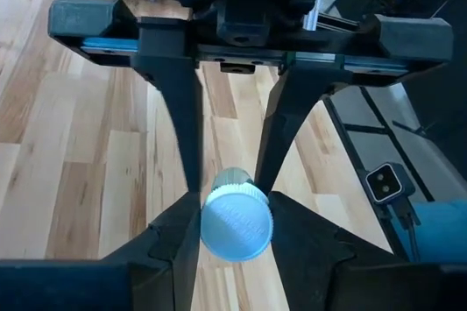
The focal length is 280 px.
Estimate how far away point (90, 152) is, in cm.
31.8
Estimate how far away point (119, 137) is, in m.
0.34
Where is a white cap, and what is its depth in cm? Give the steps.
Pixel: (237, 220)
Edges: (237, 184), (237, 261)
Apparent span = 261 − 184 = 77 px
Actual span ≈ 2.6 cm
Distance = focal length × actual span / apparent span = 280 × 2.6 / 77 = 9.5 cm
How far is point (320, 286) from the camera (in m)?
0.07
